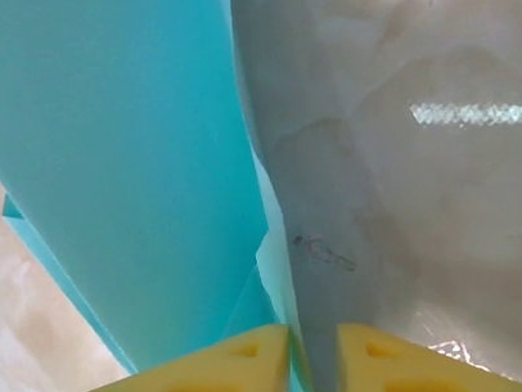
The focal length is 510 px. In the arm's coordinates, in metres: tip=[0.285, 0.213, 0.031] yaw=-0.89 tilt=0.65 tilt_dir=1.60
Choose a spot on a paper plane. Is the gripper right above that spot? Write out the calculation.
Paper plane: at (93, 75)
Where the gripper would land: (367, 309)
Offset right in the picture ≈ -0.022 m
Offset up in the picture ≈ 0.049 m
Picture right, in the arm's axes = (cos(yaw), sin(yaw)) = (cos(-0.89), sin(-0.89)) = (0.629, -0.777)
Picture up, in the arm's axes = (-sin(yaw), cos(yaw)) = (0.777, 0.629)
Move = offset right × picture right + offset up × picture up = -0.022 × (0.629, -0.777) + 0.049 × (0.777, 0.629) = (0.024, 0.048) m
Target = tip + move = (0.285, 0.213) + (0.024, 0.048) = (0.309, 0.261) m
Distance to move = √(0.024² + 0.048²) = 0.054 m
Lined up (within 0.02 m)? 0.054 ≥ 0.02, so no
